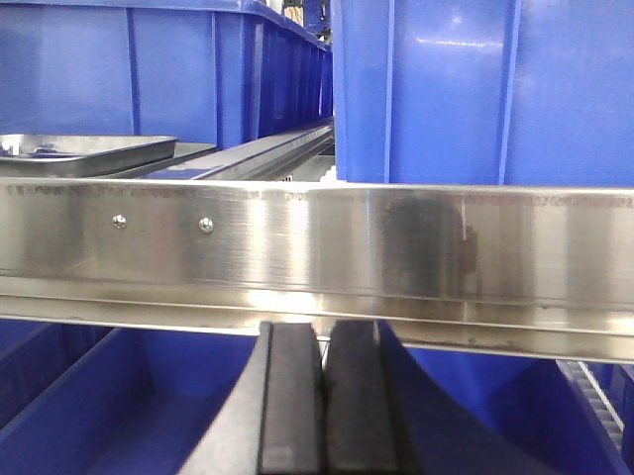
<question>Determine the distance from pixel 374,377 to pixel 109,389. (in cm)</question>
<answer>85.8</answer>
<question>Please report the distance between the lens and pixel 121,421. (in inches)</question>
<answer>35.0</answer>
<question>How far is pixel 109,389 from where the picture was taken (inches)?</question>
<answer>32.6</answer>
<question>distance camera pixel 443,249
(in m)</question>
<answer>0.262</answer>
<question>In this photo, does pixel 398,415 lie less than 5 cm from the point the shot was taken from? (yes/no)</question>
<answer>No</answer>
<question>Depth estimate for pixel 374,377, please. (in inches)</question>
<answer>3.6</answer>
